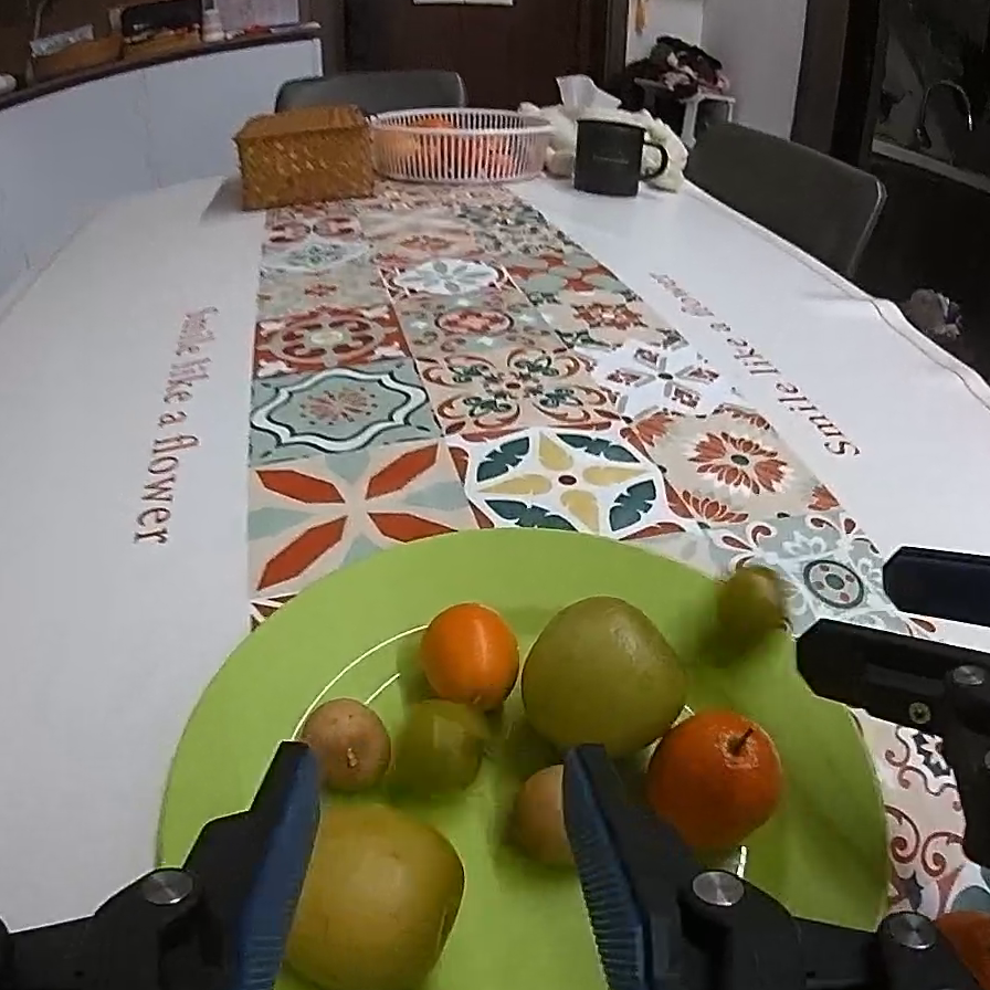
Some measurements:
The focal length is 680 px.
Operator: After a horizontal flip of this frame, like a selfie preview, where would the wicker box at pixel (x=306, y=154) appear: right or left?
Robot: right
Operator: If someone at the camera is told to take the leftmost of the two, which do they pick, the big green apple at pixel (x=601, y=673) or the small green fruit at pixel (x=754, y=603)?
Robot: the big green apple
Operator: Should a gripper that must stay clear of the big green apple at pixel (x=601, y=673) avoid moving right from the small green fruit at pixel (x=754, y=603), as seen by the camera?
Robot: no
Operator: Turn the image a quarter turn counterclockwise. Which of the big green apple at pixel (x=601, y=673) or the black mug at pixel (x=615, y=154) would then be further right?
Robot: the big green apple
